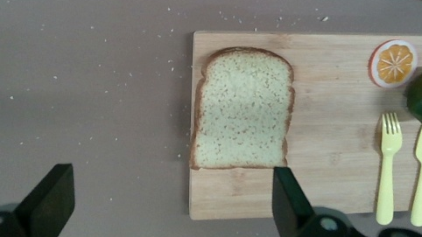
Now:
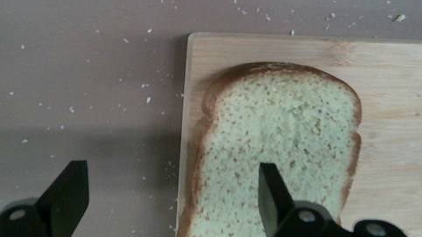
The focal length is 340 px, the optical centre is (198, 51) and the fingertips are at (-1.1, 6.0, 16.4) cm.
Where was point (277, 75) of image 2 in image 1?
[240, 53]
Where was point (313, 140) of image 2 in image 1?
[265, 90]
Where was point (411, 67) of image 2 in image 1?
[331, 49]
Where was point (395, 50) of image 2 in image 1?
[319, 38]
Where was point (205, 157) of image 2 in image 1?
[202, 99]
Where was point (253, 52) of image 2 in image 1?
[229, 41]
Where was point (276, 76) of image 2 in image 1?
[240, 54]
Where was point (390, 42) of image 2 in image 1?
[315, 34]
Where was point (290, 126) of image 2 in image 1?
[250, 82]
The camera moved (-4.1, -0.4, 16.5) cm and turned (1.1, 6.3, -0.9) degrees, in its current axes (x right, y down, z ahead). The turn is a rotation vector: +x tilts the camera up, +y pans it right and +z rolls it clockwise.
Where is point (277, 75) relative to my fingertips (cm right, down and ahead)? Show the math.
Same point in image 1: (240, 53)
Lens distortion: small
Corrected for the turn = (240, 53) rotated by (-1.1, -6.3, 0.9) degrees = (202, 60)
Shift in x = 202 - 277 = -75 px
Pixels from centre = 202 - 198 = 4 px
Depth = (focal length * move right - pixels from centre * move ahead) / shift = (340 * (-4.1) - 4 * 16.5) / (-75) = (-1394 - 66) / (-75) = -1460 / (-75) = 19.5 cm
Right of the camera = (x - centre x) * depth / focal length = (277 - 198) * 19.5 / 340 = 4.5 cm
Down from the camera = (y - centre y) * depth / focal length = (75 - 51) * 19.5 / 340 = 1.4 cm
From the fingertips = (right, down, depth) - fingertips = (4.5, 1.4, 19.5) - (-1.1, 6.0, 16.4) = (5.6, -4.6, 3.1) cm
Would closing now pinch that exact spot? no
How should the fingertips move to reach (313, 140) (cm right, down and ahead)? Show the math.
Same point in image 1: (265, 90)
Lens distortion: small
Corrected for the turn = (265, 90) rotated by (-1.1, -6.3, 0.9) degrees = (226, 97)
Shift in x = 226 - 313 = -87 px
Pixels from centre = 226 - 198 = 28 px
Depth = (focal length * move right - pixels from centre * move ahead) / shift = (340 * (-4.1) - 28 * 16.5) / (-87) = (-1394 - 462) / (-87) = -1856 / (-87) = 21.3 cm
Right of the camera = (x - centre x) * depth / focal length = (313 - 198) * 21.3 / 340 = 7.2 cm
Down from the camera = (y - centre y) * depth / focal length = (140 - 51) * 21.3 / 340 = 5.6 cm
From the fingertips = (right, down, depth) - fingertips = (7.2, 5.6, 21.3) - (-1.1, 6.0, 16.4) = (8.3, -0.4, 4.9) cm
Would closing now pinch that exact spot? no
